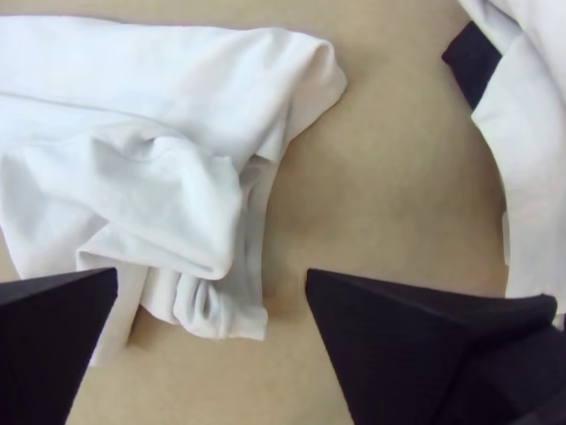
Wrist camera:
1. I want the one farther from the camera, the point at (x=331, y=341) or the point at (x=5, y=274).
The point at (x=5, y=274) is deeper.
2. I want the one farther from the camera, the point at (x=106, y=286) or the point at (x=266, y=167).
The point at (x=266, y=167) is deeper.
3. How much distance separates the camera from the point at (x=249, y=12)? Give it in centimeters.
21.9 cm, roughly.
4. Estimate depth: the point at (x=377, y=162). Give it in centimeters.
Estimated at 20.4 cm.
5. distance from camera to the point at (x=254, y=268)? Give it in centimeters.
20.8 cm, roughly.
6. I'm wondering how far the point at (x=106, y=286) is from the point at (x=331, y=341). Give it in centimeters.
Looks like 7.0 cm.
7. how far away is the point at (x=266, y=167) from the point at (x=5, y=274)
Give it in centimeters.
About 26.4 cm, straight-line.
